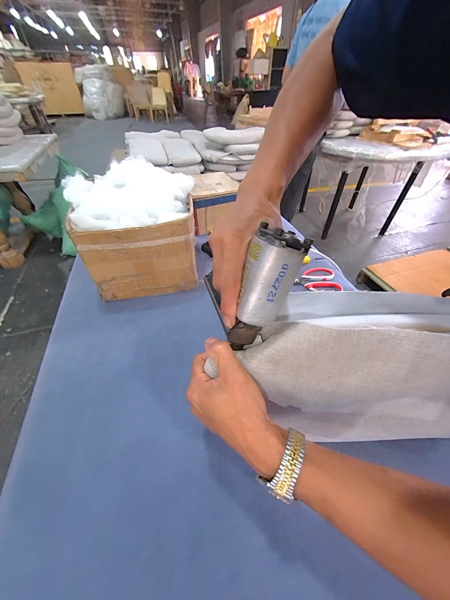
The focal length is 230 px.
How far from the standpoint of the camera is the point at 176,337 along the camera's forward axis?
491 millimetres

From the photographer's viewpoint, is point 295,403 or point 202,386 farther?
point 295,403

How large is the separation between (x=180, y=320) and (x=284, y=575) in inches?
16.24

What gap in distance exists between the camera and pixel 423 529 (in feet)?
0.520

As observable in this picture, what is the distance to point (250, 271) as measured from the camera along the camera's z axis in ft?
0.690

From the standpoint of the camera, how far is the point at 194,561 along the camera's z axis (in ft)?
0.913

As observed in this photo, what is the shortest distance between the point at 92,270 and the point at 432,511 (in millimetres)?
594

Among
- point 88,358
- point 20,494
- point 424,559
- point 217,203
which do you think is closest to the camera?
point 424,559

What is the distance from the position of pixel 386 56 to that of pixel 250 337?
0.302m

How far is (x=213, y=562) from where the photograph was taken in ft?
0.911

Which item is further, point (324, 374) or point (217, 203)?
point (217, 203)

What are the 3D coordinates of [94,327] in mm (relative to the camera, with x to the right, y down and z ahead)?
(-293, 62, 514)

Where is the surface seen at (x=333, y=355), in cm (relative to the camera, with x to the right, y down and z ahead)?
(10.6, 5.4, 22.3)

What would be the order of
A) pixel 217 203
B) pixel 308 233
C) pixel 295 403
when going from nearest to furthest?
pixel 295 403 → pixel 217 203 → pixel 308 233

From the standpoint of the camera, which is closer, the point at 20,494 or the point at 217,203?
the point at 20,494

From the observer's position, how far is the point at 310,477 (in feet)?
0.633

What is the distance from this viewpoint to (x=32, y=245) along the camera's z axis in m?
2.040

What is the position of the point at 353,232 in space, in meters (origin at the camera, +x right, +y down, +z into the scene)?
(1.214, -0.638, 2.164)

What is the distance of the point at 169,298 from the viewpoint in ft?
1.894

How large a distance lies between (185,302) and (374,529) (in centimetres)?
47.4

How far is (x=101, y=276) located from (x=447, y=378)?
588 millimetres

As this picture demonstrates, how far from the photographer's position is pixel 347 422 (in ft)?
1.000

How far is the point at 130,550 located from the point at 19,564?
12.7 cm
